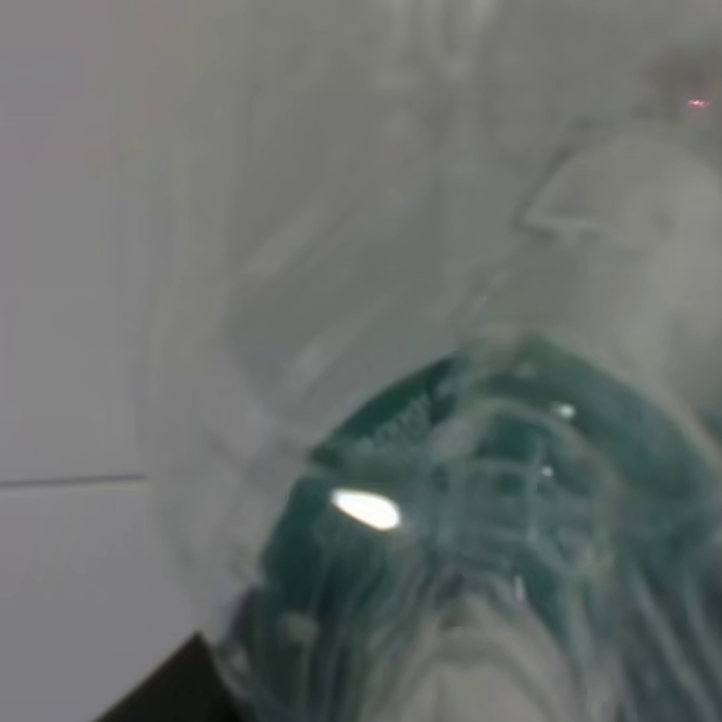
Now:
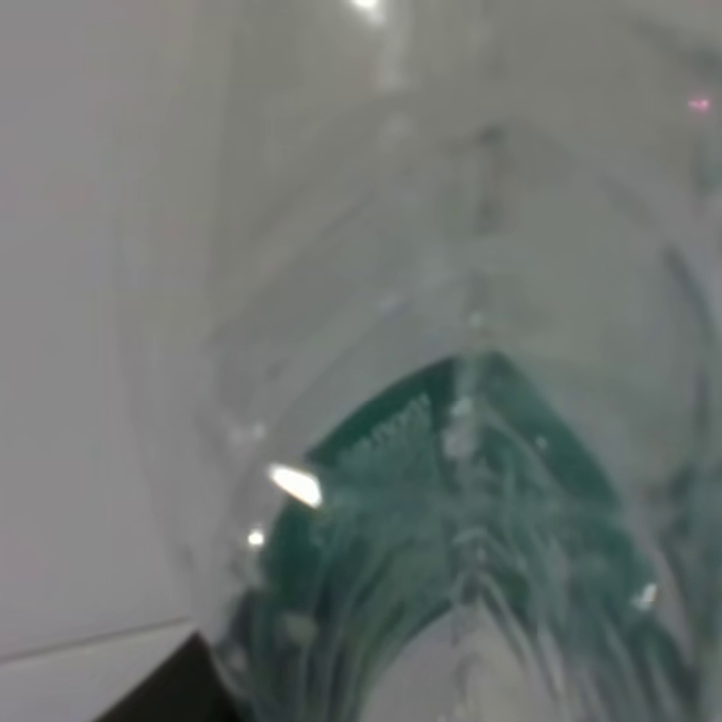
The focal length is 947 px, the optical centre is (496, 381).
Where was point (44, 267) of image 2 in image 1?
out of view
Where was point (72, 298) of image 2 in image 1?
out of view
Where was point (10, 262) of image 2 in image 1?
out of view
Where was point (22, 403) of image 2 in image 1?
out of view
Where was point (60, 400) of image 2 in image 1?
out of view
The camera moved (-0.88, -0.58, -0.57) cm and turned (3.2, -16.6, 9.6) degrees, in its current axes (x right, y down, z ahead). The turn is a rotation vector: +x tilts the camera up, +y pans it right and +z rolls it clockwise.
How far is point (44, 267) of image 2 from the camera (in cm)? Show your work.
In image 1: out of view, so can't triangulate
Depth by eye ~ 21.5 cm
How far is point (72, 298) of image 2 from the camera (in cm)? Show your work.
In image 1: out of view, so can't triangulate
Depth by eye ~ 21.9 cm
